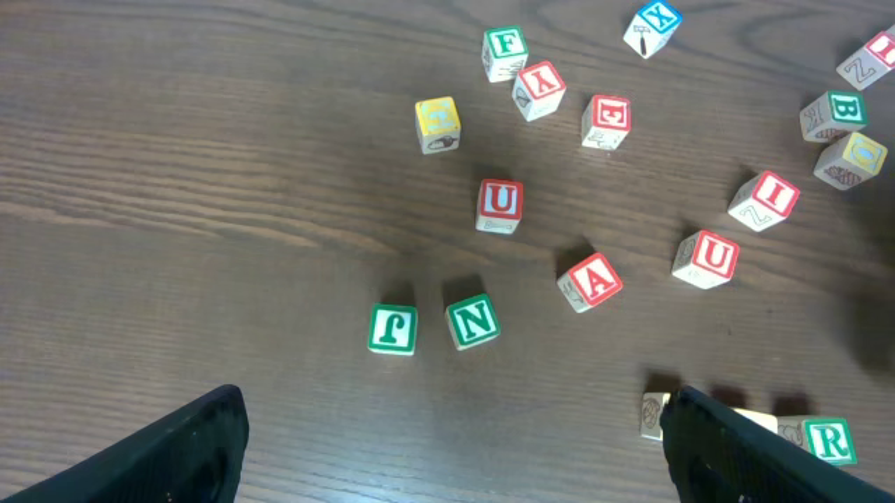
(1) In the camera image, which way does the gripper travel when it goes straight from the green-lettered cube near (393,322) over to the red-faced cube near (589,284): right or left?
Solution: right
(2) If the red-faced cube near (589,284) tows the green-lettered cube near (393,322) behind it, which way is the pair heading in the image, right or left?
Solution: right
